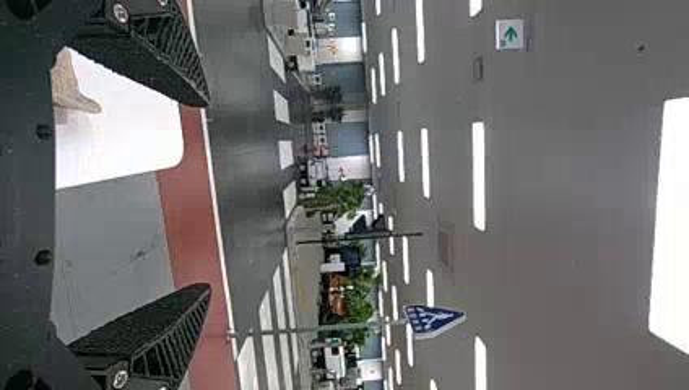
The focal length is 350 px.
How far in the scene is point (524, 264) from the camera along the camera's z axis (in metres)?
3.276

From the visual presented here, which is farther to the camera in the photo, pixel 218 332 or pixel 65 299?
pixel 218 332

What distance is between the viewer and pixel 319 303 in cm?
1142.9

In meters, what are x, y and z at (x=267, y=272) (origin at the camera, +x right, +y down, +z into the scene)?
(-1.124, 1.072, 4.804)

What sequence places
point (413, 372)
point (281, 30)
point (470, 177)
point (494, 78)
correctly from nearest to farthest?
point (494, 78)
point (470, 177)
point (281, 30)
point (413, 372)

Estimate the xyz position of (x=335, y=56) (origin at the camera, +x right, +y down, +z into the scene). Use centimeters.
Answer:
(-55.9, -538.2, 1378.0)

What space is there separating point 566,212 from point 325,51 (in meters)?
12.747

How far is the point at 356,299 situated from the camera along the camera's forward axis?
11.851 metres

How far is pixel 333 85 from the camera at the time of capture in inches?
574.76

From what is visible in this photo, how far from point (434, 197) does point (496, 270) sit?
2392mm

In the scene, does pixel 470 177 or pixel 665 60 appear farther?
pixel 470 177

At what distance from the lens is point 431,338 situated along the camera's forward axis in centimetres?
715.8

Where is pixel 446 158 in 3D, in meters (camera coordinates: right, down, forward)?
(1.457, -0.532, 5.344)

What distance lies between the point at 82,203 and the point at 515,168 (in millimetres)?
3265

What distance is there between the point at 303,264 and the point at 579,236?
20.421 ft

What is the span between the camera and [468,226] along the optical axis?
4.631 metres

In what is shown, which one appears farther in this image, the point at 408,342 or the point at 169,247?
the point at 408,342

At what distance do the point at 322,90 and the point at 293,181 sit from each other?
7486mm

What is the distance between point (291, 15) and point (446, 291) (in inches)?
227.21

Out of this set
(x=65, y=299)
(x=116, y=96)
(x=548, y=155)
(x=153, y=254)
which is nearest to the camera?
(x=116, y=96)

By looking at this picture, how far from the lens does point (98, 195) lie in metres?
1.694

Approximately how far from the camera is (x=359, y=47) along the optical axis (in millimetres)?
13712

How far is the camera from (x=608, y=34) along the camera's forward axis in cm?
207.1
